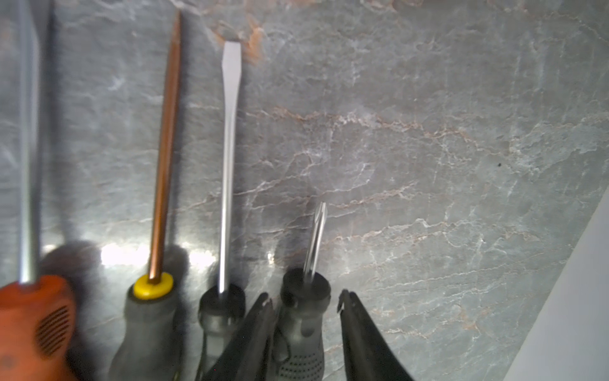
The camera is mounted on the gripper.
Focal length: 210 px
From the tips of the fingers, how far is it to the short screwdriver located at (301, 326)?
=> About 1.1 centimetres.
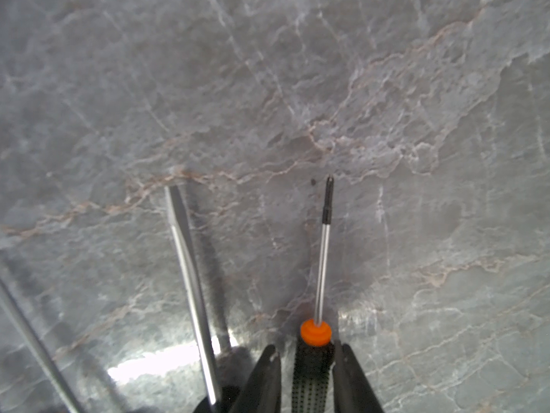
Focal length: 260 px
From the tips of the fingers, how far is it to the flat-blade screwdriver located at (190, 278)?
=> About 5.1 centimetres.
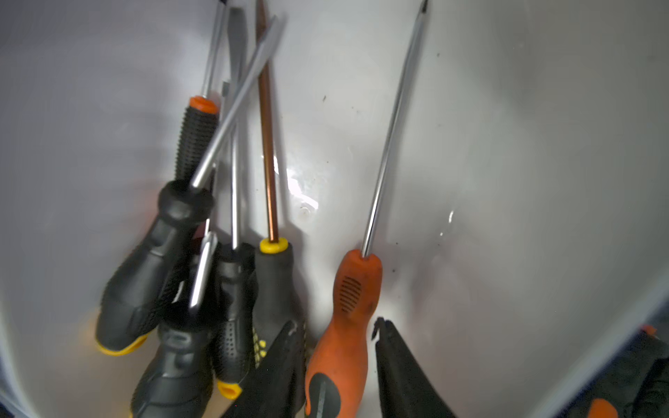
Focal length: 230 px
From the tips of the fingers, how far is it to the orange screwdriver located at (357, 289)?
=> About 2.1 centimetres.
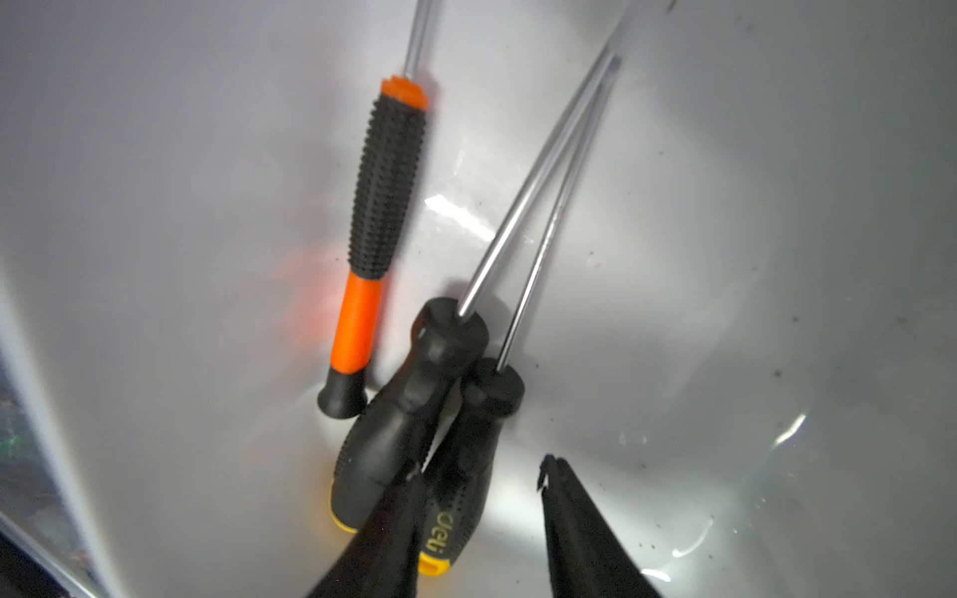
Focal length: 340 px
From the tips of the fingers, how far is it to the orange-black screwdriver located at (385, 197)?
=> About 7.8 centimetres.
